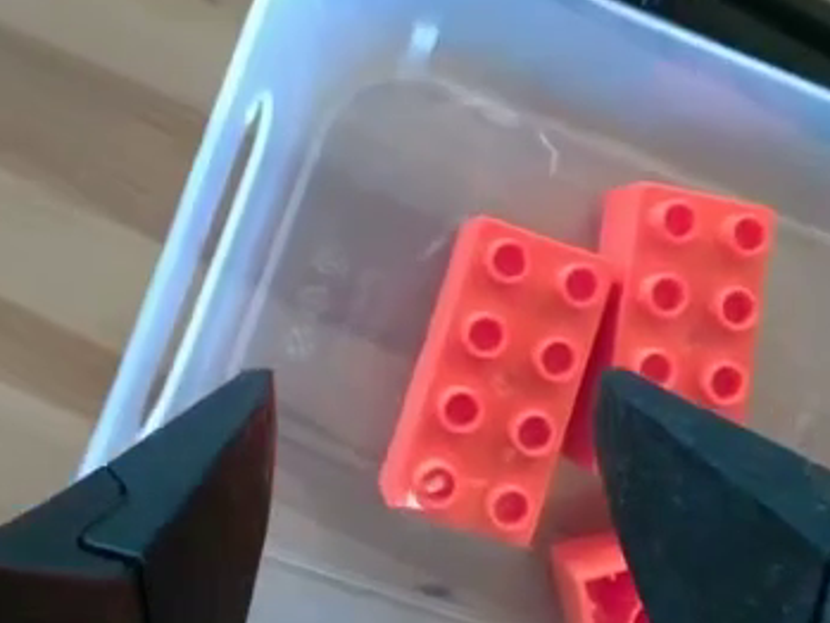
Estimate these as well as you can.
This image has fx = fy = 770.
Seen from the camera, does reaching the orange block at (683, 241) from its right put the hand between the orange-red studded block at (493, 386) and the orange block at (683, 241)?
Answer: No
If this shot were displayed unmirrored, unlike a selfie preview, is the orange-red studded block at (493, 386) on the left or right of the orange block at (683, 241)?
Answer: Left
